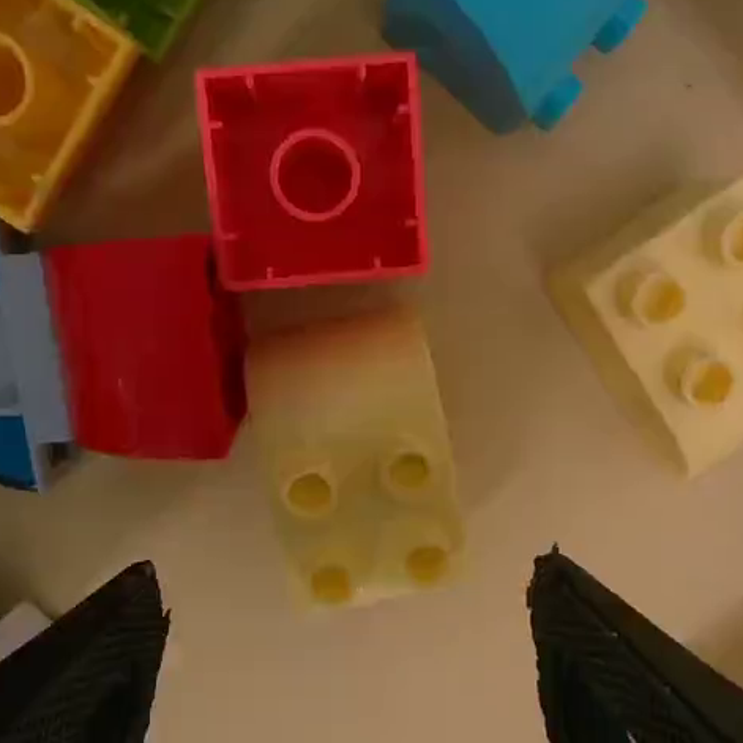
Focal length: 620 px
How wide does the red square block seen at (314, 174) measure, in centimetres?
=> 3 centimetres, roughly.
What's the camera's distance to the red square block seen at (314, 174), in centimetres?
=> It's roughly 10 centimetres from the lens.
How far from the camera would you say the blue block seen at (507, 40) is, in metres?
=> Maybe 0.09 metres.
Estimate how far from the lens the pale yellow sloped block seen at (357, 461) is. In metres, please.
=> Roughly 0.10 metres.
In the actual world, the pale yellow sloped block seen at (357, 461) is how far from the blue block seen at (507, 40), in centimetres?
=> About 7 centimetres apart.
